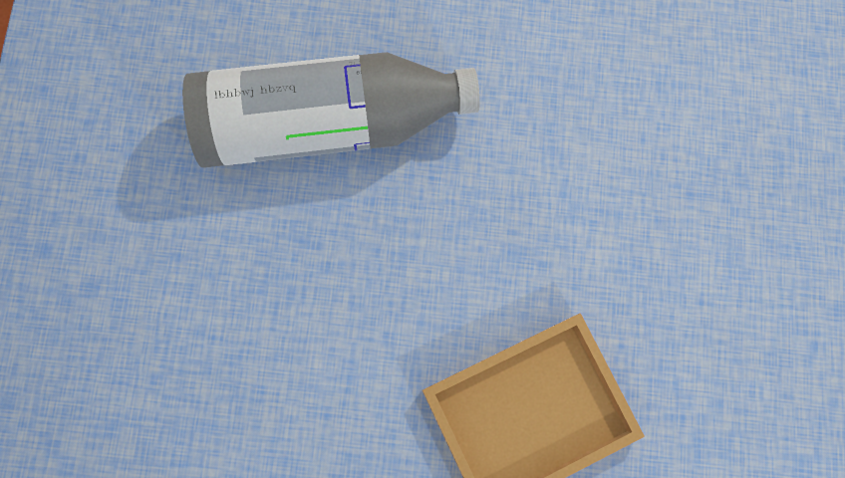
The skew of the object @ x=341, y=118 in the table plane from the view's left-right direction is 8 deg.
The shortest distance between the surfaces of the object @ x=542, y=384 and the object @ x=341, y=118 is 5.9 inches.
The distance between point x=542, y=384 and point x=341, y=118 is 8.5 inches.
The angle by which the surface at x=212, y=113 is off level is 15 deg.
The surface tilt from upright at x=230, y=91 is 81 deg.
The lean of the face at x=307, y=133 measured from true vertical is 37 deg.
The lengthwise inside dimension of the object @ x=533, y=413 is 4.1 inches.
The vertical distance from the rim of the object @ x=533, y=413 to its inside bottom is 0.4 inches.
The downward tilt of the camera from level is 78 deg.
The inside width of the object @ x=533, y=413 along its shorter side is 3.0 inches.
